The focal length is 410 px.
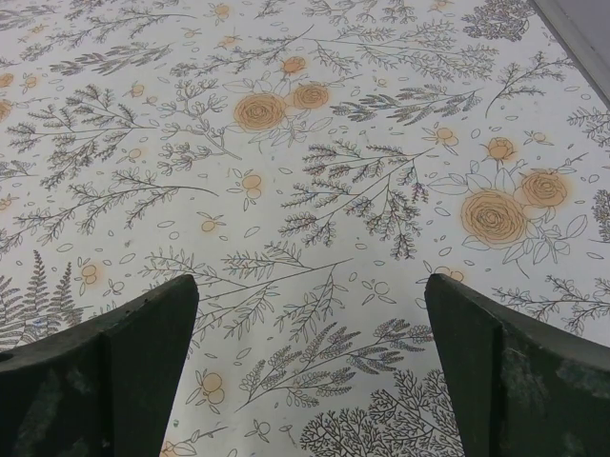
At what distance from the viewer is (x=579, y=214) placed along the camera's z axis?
9.73 inches

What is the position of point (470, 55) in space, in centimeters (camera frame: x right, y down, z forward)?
(13.1, -13.7, 32.4)

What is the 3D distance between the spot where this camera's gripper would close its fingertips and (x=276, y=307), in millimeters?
92

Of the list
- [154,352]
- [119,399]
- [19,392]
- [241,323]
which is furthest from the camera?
[241,323]

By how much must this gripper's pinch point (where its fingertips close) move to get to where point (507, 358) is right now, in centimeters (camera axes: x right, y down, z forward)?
(4.1, 0.8, -6.2)

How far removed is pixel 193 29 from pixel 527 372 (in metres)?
0.386

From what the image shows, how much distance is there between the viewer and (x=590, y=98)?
292mm

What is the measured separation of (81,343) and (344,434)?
0.154 m

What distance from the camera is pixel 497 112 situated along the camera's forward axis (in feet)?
0.961

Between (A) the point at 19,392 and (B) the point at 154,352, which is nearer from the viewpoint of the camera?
(A) the point at 19,392

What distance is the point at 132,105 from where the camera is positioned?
1.080 feet

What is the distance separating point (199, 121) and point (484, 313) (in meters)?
0.267

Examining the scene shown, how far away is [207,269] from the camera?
251 mm

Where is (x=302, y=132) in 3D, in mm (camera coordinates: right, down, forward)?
(-2, -69, 299)

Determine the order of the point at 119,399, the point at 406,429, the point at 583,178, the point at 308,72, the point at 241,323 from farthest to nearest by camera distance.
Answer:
the point at 308,72
the point at 583,178
the point at 241,323
the point at 406,429
the point at 119,399

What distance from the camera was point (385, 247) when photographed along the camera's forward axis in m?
0.248

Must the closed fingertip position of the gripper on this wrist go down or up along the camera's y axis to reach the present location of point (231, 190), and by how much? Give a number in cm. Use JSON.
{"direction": "up", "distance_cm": 4.5}

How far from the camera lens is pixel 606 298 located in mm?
221

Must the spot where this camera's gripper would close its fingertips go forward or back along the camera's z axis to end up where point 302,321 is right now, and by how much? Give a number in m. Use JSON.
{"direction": "forward", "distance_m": 0.081}

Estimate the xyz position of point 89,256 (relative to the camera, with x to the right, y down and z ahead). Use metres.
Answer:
(-0.137, 0.018, 0.263)

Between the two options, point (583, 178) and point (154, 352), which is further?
point (583, 178)

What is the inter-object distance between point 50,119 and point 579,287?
0.389m

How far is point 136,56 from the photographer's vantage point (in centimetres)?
36.0

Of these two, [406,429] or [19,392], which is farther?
[406,429]

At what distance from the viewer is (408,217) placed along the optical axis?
0.257 meters

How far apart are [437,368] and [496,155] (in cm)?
15.0
